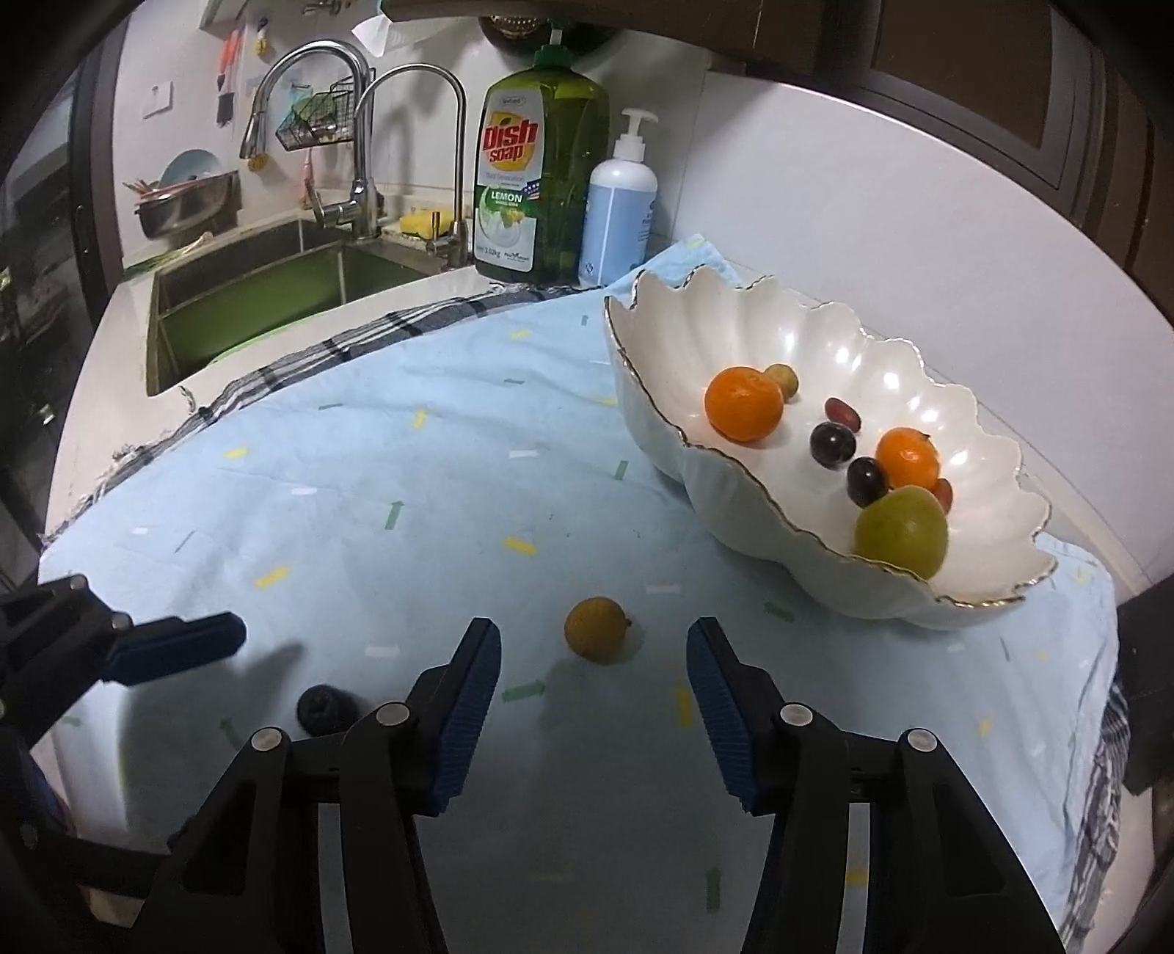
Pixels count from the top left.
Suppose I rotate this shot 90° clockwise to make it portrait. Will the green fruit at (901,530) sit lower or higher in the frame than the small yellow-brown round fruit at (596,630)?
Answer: lower
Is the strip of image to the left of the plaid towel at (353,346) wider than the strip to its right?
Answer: no
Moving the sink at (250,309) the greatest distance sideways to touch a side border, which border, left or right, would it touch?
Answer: right
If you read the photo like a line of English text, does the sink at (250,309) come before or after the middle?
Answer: before
